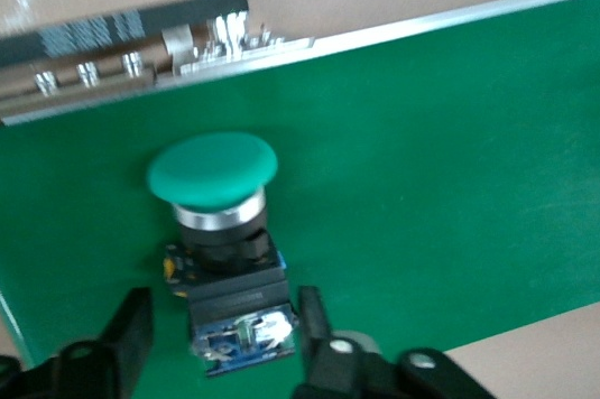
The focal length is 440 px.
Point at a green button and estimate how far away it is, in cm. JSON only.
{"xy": [208, 173], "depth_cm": 14.1}
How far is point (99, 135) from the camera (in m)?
0.140
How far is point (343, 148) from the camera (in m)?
0.157
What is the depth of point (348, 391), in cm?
9.1
